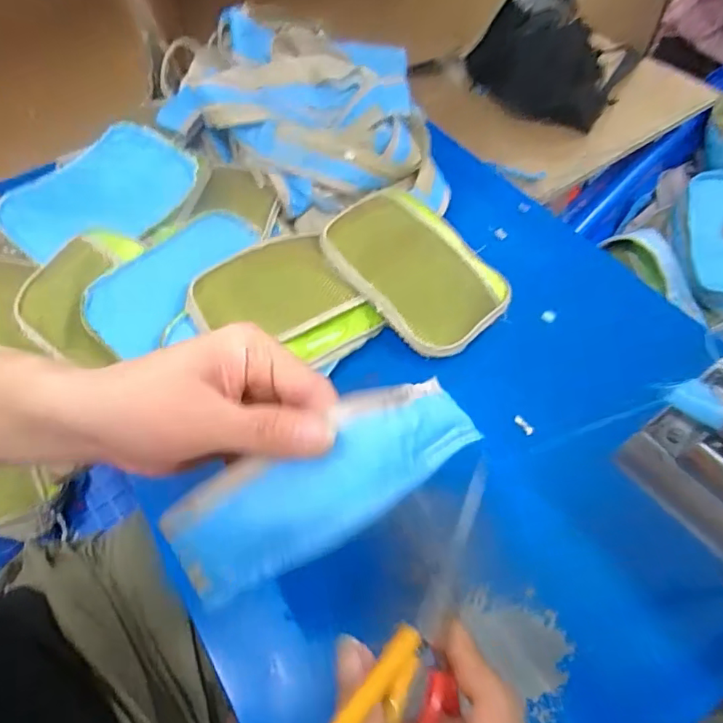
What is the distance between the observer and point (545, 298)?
1.951 ft

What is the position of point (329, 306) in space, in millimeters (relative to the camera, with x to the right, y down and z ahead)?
(-33, -54, 527)

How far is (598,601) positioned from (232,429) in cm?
36.7

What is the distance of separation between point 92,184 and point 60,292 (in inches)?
6.81

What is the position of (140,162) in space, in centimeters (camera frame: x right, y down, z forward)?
(-24.4, -21.8, 57.5)

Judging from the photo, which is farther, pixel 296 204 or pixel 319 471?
pixel 296 204

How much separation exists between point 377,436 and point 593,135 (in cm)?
71.3

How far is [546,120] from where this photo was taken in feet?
2.632

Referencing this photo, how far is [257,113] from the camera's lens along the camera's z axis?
61.0 cm

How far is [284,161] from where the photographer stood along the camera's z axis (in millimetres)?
618

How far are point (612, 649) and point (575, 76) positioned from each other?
0.757 m

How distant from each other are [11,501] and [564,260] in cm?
81.3

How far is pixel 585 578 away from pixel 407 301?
0.306 metres

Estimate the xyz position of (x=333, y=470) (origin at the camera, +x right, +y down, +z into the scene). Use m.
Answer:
(-0.013, 0.049, 0.228)

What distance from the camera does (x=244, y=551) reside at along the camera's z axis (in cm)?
23.4

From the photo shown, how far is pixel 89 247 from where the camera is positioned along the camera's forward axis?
0.487m

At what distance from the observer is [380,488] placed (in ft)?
0.766

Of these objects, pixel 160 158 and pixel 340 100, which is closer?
pixel 160 158

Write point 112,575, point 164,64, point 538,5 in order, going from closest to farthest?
1. point 112,575
2. point 164,64
3. point 538,5

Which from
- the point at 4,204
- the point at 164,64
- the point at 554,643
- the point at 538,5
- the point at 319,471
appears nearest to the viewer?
the point at 319,471

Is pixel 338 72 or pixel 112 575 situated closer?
pixel 112 575

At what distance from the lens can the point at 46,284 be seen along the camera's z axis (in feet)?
1.522

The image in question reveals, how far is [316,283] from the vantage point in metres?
0.532
